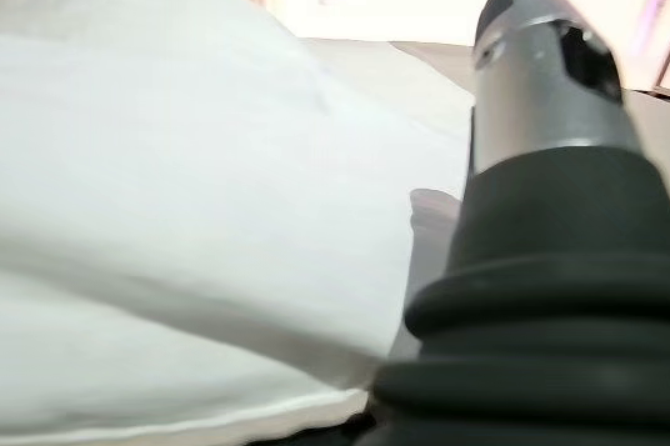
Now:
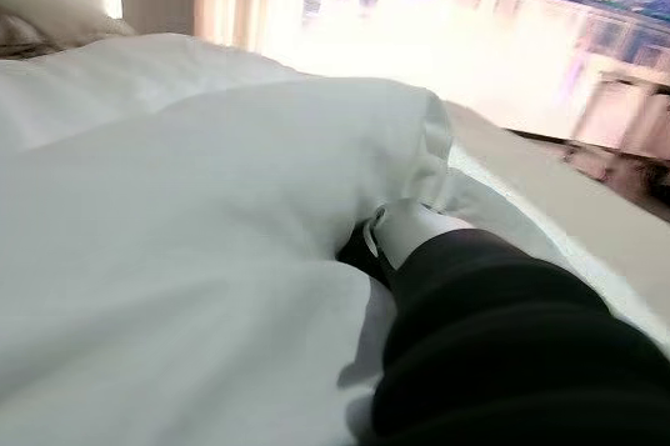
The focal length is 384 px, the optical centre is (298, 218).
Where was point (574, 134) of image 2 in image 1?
[658, 82]
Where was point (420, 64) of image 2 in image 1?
[459, 25]
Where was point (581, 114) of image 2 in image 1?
[666, 58]
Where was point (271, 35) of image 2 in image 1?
[290, 19]
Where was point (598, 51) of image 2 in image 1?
out of view
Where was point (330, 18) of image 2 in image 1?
out of view
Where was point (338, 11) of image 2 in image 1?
out of view
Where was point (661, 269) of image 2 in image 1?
out of view
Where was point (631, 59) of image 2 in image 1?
out of view
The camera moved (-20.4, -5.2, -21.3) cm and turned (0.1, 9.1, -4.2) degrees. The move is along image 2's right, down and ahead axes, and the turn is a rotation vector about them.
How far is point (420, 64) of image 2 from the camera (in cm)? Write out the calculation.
In image 1: (459, 25)
Lens distortion: small
Without the rotation = (459, 25) rotated by (-0.1, -9.1, 4.2) degrees = (404, 46)
Disparity in y = 46 - 64 = -18 px
Pixels from centre = 46 - 218 = -172 px
Depth = (focal length * move down - pixels from centre * move ahead) / disparity = (384 * (-5.2) - (-172) * (-21.3)) / (-18) = (-1996.8 - 3663.6) / (-18) = -5660.4 / (-18) = 314.5 cm
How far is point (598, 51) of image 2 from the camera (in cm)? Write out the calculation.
In image 1: out of view, so can't triangulate
Estimated depth ≈ 309.8 cm
